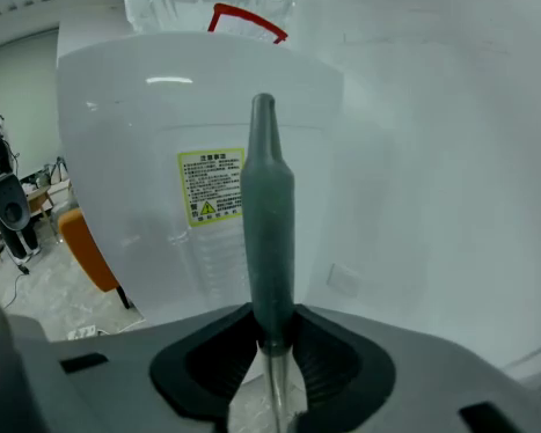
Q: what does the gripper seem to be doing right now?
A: Holding up a slim tapered object
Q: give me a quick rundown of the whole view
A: A gripper with black fingers is holding a grey-green, bottle-shaped object with a narrow tip upright in the middle of the view. Behind it is a large glossy white surface with a yellow-bordered warning label and a red piece near the top. At the left there's a pale floor with an orange padded item, some cables and a dark speaker-like object.
Q: Distance of the spot at 313,127 from the lens? I need it in inches. A rough figure will do.
A: 7 inches
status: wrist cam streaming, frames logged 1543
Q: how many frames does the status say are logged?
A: The status says 1543 frames are logged.
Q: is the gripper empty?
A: No, it isn't.
